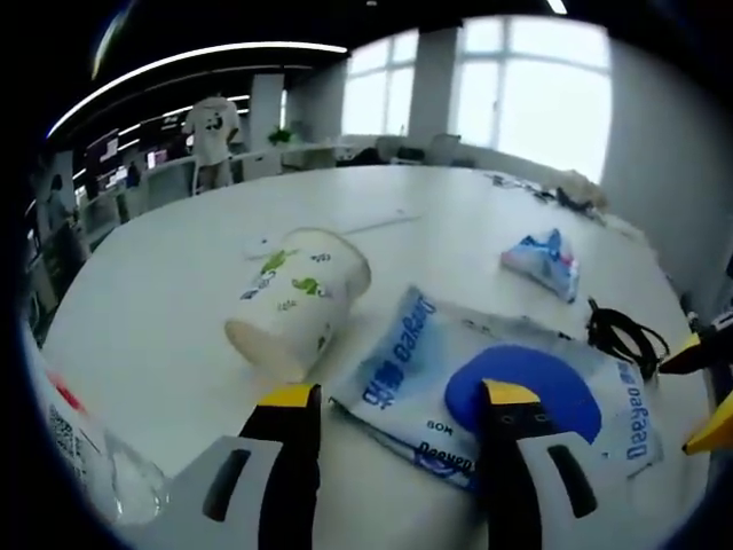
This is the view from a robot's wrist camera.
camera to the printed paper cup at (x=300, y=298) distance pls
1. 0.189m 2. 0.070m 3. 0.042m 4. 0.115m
4
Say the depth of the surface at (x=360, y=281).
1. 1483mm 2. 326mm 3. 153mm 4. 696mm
3
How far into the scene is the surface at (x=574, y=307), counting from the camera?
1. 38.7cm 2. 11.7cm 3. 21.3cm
3
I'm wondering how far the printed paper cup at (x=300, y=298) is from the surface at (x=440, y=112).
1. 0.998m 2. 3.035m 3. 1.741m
2
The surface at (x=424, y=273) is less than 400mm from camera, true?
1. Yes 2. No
1
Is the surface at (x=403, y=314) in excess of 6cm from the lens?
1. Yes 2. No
1
